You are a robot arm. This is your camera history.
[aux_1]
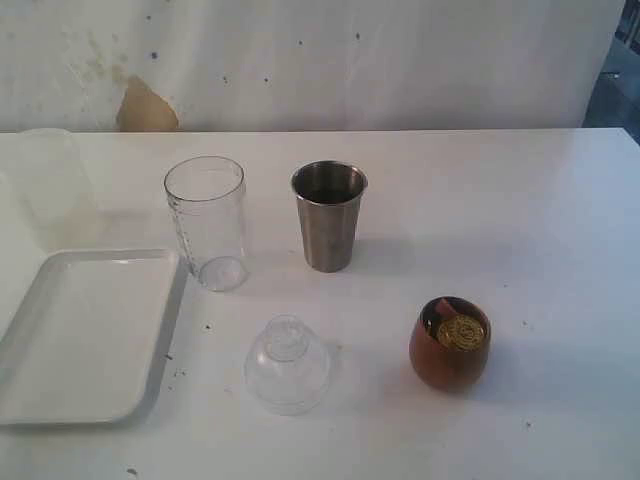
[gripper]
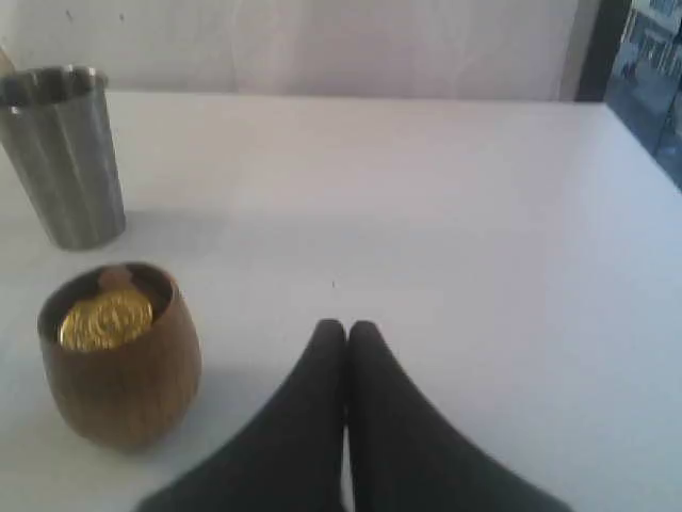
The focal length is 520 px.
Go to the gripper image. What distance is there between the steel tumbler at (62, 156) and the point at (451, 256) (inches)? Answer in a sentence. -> The segment joining the steel tumbler at (62, 156) and the point at (451, 256) has a length of 11.7 inches.
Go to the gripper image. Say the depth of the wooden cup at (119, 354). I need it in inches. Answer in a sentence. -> The wooden cup at (119, 354) lies at roughly 9.5 inches from the camera.
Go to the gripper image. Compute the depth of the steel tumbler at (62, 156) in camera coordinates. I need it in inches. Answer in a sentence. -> Looking through the camera, the steel tumbler at (62, 156) is about 15.3 inches away.
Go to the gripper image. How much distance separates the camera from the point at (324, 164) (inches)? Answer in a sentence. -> The z-distance from the camera to the point at (324, 164) is 21.1 inches.
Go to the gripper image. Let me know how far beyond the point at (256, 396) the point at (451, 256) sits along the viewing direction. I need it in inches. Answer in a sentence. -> Measured from the camera, the point at (451, 256) sits behind the point at (256, 396) by 4.2 inches.
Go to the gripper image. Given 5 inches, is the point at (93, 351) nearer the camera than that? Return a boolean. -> false
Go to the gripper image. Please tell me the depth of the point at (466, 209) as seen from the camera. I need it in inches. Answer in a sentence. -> The camera sees the point at (466, 209) at a depth of 18.0 inches.
